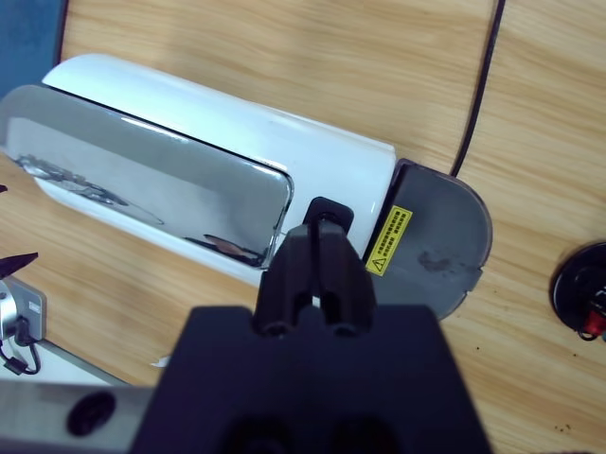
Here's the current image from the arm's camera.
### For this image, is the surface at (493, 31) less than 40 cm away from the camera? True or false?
True

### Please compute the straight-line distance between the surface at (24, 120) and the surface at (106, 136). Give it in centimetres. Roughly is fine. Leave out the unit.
4

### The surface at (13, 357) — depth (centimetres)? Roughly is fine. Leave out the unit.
52

